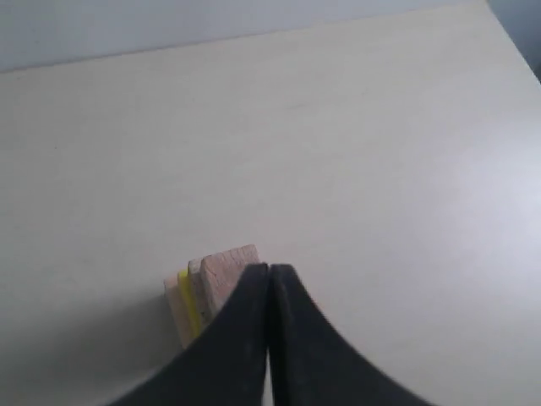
Distance of the spot at pixel column 303, row 32 from the lens?
roughly 0.690 m
Please identify which of the spot at pixel column 19, row 132 and the spot at pixel column 311, row 108 is nearest the camera.
the spot at pixel column 19, row 132
Need depth of the spot at pixel column 252, row 315 from the camera.
roughly 0.088 m
Looking at this photo, what's the depth of the spot at pixel column 139, row 328?
roughly 0.466 m
